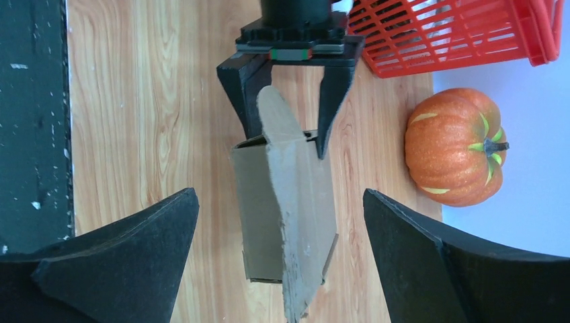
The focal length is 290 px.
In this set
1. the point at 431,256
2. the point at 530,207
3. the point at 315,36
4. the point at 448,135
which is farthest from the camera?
the point at 530,207

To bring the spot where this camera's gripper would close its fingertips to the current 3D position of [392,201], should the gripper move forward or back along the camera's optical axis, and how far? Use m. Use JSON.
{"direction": "back", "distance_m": 0.032}

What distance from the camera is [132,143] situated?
26.5 centimetres

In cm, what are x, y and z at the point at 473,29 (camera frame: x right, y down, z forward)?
(23.9, -16.3, 35.6)

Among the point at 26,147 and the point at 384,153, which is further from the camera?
the point at 384,153

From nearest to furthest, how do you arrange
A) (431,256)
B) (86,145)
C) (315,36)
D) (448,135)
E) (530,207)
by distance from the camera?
1. (431,256)
2. (315,36)
3. (86,145)
4. (448,135)
5. (530,207)

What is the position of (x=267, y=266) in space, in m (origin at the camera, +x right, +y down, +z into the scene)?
(-0.011, 0.078, 0.211)

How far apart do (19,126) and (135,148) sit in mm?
82

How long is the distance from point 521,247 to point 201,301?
0.644 metres

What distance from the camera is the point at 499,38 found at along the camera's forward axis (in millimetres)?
352

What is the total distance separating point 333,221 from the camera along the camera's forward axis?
0.289 metres

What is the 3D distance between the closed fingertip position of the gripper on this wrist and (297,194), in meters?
0.036

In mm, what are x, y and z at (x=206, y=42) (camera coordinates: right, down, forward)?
(-84, -130, 317)

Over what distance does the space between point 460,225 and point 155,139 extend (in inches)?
27.15

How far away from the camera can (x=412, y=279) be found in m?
0.092

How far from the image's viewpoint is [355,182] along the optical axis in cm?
47.2

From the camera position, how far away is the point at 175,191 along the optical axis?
0.942ft

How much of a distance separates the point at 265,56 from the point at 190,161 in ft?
0.427

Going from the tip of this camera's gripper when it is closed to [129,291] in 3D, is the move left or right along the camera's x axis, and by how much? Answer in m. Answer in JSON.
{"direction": "left", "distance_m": 0.038}

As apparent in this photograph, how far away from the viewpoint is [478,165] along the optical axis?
19.18 inches

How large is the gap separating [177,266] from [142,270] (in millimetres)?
30

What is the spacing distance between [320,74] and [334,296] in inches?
13.06

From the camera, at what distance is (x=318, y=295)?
1.331 ft

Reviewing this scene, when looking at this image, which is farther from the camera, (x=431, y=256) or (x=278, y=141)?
(x=278, y=141)

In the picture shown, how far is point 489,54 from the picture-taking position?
14.77 inches

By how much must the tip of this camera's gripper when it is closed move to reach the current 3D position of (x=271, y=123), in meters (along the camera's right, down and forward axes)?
(0.000, -0.040, 0.029)

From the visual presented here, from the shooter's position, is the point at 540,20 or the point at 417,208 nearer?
the point at 540,20
